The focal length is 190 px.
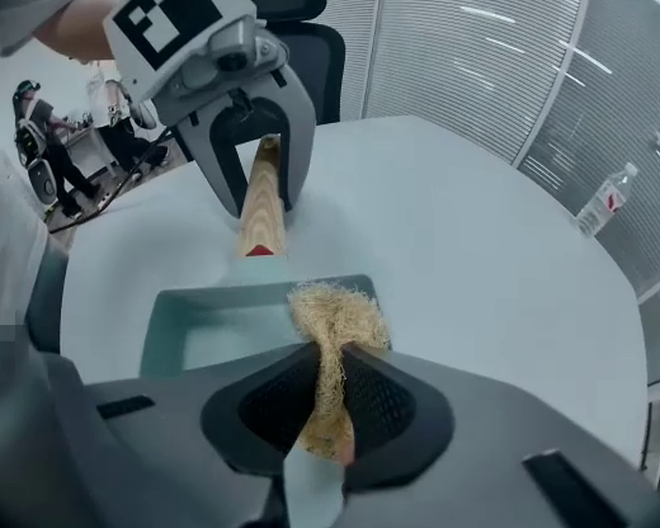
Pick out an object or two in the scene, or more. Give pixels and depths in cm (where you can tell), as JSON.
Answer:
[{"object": "pan", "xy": [226, 314], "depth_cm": 14.4}, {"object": "scrubber", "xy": [331, 314], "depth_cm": 11.6}, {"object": "clear water bottle", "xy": [604, 202]}]

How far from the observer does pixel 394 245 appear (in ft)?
0.635

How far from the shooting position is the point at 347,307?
0.384 ft

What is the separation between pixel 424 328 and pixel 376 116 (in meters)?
1.392

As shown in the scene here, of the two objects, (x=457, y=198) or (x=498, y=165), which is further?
(x=498, y=165)

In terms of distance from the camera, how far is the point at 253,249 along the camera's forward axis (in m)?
0.133

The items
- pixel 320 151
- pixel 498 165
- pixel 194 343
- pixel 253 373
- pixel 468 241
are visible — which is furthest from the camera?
pixel 498 165

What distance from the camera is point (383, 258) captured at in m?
0.184

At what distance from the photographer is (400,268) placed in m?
0.178

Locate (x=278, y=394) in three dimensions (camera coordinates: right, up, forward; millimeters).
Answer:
(-20, -51, 67)

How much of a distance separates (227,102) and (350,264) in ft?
0.542

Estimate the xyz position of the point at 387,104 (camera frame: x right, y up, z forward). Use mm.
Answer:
(359, 991, 947)

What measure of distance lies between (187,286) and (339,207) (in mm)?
182

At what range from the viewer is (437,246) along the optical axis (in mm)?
195

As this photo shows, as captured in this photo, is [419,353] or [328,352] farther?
[419,353]

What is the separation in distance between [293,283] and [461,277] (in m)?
0.165

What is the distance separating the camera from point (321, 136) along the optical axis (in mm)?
339

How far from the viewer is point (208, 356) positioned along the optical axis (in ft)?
0.411
